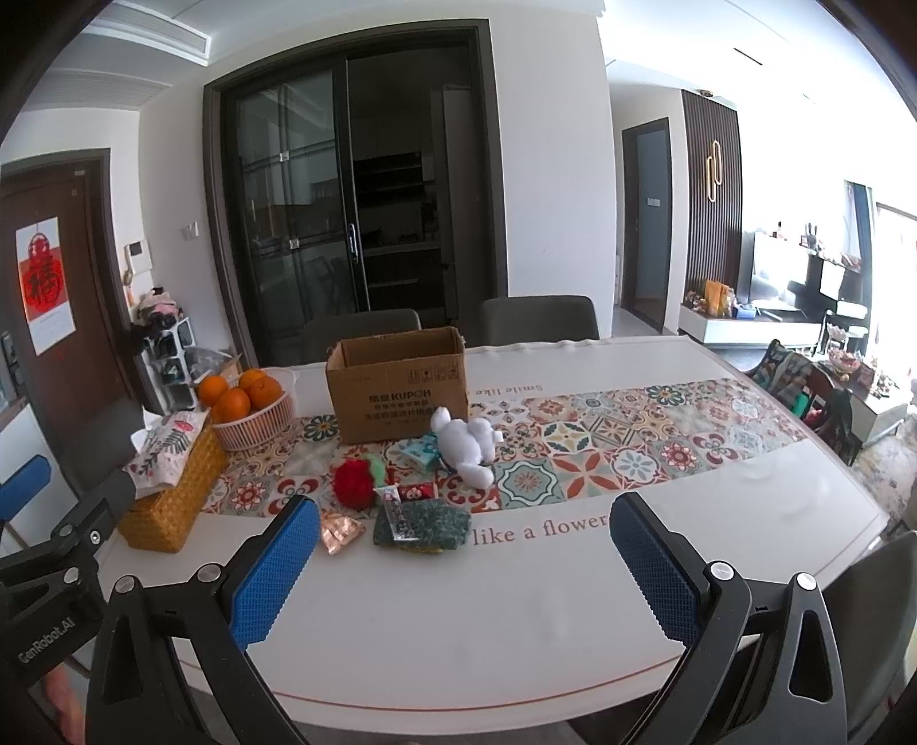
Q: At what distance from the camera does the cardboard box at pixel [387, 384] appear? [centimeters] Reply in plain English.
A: The z-distance from the camera to the cardboard box at pixel [387, 384] is 56.1 centimeters.
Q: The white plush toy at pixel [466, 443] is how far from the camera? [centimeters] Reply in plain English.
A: The depth of the white plush toy at pixel [466, 443] is 51.6 centimeters.
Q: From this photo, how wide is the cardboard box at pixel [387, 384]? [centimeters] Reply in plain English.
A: Measured across, the cardboard box at pixel [387, 384] comes to 22.7 centimeters.
